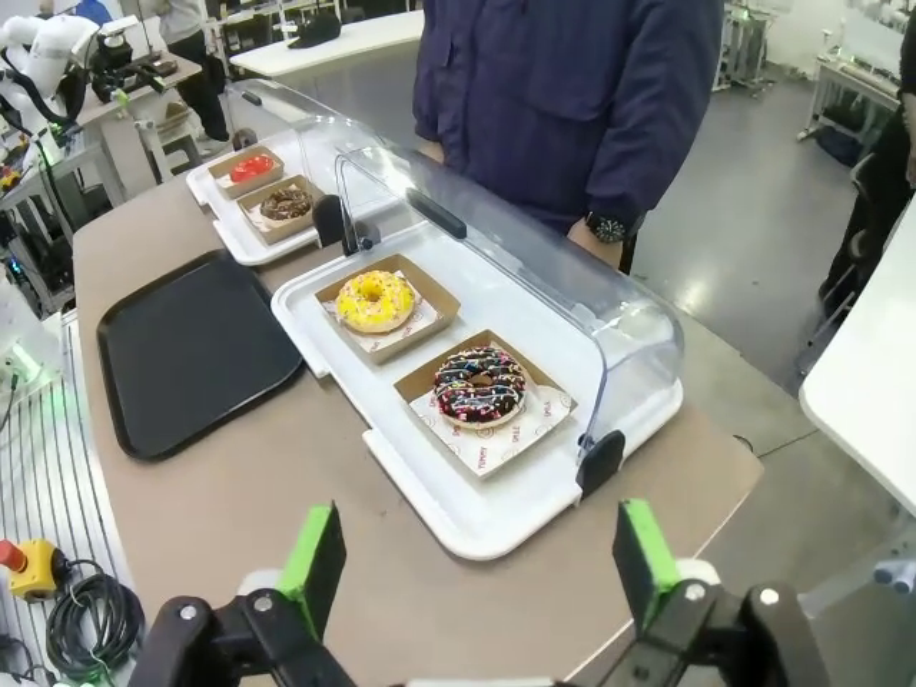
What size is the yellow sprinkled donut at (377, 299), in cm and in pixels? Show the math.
True span ~ 9.5 cm
Opposite edges: (337, 301), (414, 301)
Span in pixels = 414 - 337 = 77 px
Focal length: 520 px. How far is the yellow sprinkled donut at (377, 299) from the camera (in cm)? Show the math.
Depth = focal length * true span / span in pixels = 520 * 9.5 / 77 = 64.2 cm
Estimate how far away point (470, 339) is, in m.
0.566
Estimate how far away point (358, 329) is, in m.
0.605
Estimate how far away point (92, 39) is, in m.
0.684
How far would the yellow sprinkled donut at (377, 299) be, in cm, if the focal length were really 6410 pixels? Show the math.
Depth = focal length * true span / span in pixels = 6410 * 9.5 / 77 = 790.8 cm
